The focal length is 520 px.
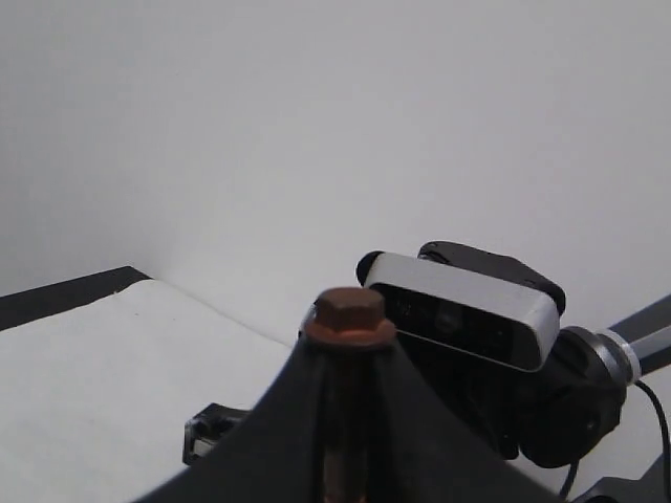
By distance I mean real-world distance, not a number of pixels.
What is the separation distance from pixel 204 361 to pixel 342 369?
25.67 inches

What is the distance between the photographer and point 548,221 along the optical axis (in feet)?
2.12

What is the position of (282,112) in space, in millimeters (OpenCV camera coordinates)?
(-77, -167, 740)

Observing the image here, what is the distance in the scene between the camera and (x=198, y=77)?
0.77 m

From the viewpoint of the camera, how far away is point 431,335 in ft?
0.68

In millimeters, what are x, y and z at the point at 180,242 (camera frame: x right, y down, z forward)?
(-254, 22, 847)

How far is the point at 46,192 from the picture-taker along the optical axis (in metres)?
0.91

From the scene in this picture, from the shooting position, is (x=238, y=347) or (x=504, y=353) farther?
(x=238, y=347)

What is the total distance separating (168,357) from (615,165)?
0.60 metres

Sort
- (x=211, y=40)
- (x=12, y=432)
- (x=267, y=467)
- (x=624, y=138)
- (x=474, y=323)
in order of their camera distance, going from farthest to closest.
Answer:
(x=211, y=40)
(x=624, y=138)
(x=12, y=432)
(x=474, y=323)
(x=267, y=467)

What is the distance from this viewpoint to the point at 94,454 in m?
0.48

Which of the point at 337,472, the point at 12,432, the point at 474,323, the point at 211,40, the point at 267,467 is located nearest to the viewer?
the point at 267,467

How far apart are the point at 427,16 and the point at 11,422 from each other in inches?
24.70

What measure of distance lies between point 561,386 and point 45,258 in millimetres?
929

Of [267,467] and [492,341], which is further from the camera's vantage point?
[492,341]

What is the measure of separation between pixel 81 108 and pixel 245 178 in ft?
1.02

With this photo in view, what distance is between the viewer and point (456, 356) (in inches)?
8.70

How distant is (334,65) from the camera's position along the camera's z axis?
0.70 meters

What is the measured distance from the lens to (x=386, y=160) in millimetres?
703

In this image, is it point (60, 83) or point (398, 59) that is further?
point (60, 83)

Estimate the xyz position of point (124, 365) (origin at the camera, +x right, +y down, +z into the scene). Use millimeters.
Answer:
(-255, 164, 627)

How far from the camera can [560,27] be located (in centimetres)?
60.2

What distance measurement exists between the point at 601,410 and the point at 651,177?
43.0cm
